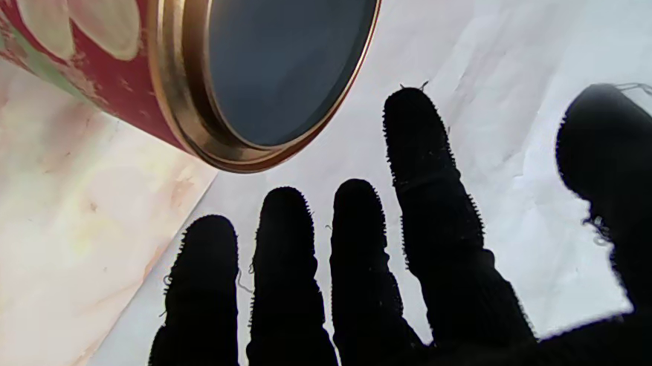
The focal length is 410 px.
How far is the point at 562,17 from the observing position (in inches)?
14.62

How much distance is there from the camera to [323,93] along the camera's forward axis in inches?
5.35

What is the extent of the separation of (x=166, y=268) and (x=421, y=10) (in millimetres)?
366

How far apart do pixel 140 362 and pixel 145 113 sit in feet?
0.990

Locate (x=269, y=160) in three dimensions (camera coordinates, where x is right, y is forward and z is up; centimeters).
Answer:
(-1.7, 12.6, 0.7)

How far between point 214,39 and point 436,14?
1.312 feet

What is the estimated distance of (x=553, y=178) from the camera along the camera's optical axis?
11.89 inches

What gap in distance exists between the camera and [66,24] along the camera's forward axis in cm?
9.1

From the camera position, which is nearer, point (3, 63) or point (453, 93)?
point (3, 63)

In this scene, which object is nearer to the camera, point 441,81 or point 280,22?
point 280,22

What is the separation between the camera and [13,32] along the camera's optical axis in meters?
0.106

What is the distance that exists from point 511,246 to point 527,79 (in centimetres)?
16.4

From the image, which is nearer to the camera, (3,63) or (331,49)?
(331,49)

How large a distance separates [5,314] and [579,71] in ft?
1.537

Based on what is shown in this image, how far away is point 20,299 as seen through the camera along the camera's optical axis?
28.4 cm

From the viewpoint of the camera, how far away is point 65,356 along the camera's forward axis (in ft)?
1.109

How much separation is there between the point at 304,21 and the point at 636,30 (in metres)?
0.388

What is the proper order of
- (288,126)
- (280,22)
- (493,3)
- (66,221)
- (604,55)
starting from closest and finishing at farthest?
1. (280,22)
2. (288,126)
3. (66,221)
4. (604,55)
5. (493,3)

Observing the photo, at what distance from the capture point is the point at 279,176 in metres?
0.375

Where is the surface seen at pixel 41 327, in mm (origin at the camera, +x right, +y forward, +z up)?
(-194, 306, -98)

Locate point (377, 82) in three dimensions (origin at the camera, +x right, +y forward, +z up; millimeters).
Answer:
(53, 401, 102)

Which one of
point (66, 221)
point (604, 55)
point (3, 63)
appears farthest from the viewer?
point (604, 55)

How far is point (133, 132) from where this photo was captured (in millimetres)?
298
